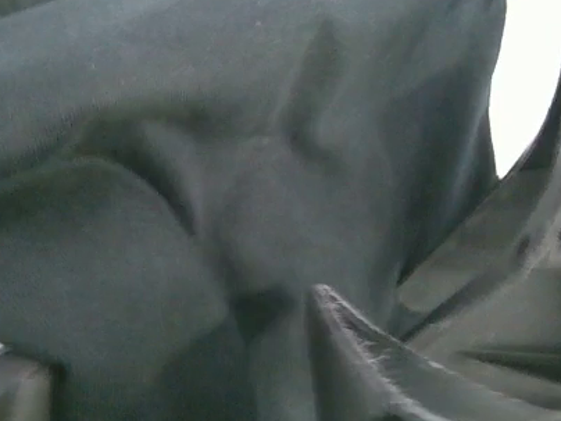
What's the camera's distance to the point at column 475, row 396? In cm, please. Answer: 7.6
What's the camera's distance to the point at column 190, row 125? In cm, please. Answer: 13.7
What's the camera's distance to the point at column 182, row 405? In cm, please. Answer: 12.9
